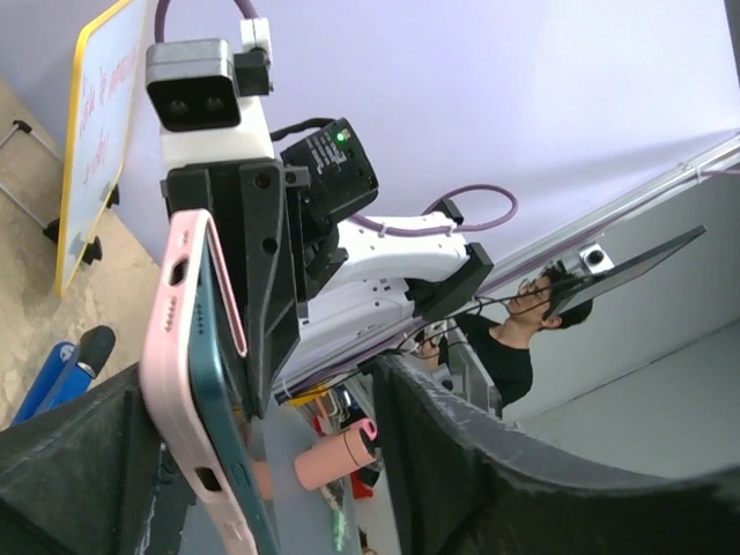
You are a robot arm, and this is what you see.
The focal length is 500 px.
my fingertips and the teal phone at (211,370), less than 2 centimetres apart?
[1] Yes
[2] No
2
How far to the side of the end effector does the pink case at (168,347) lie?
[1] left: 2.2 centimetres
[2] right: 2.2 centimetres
1
